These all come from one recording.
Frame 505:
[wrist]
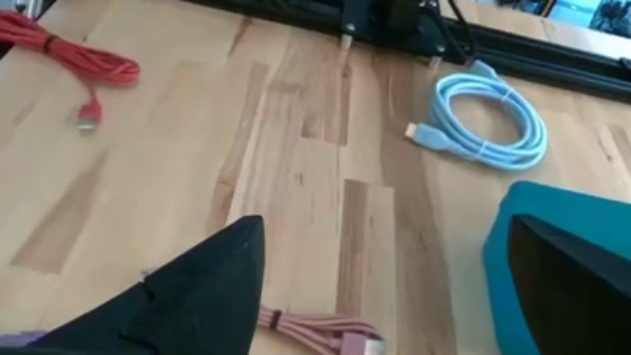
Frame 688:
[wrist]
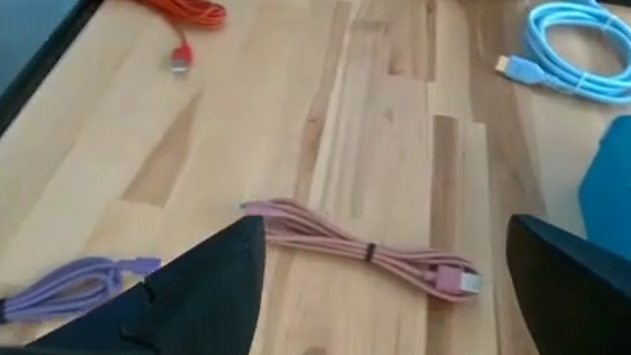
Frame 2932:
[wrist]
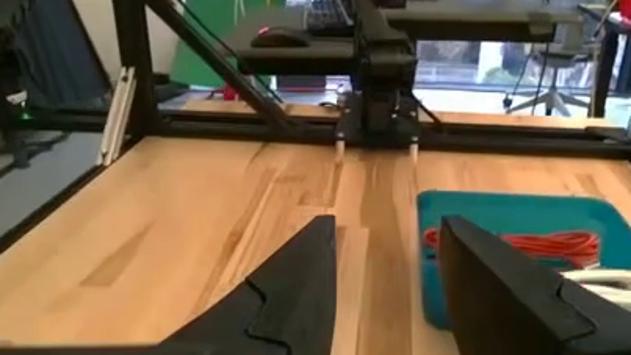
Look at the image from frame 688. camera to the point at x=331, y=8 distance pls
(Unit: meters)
0.494
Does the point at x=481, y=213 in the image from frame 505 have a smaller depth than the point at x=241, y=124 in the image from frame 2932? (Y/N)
Y
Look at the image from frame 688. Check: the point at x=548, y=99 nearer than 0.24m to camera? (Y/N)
N
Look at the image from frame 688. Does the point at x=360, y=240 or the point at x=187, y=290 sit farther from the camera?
point at x=360, y=240
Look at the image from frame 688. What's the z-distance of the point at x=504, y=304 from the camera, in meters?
0.322
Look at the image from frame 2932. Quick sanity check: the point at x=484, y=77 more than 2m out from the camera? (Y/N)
Y
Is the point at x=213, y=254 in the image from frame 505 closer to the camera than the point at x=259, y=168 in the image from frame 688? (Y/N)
Y
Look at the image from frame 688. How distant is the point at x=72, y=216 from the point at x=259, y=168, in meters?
0.126
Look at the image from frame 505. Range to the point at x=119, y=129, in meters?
0.427
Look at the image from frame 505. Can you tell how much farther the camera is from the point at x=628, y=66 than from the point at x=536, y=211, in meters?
0.254
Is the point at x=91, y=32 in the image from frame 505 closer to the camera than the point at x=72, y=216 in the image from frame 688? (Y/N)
N
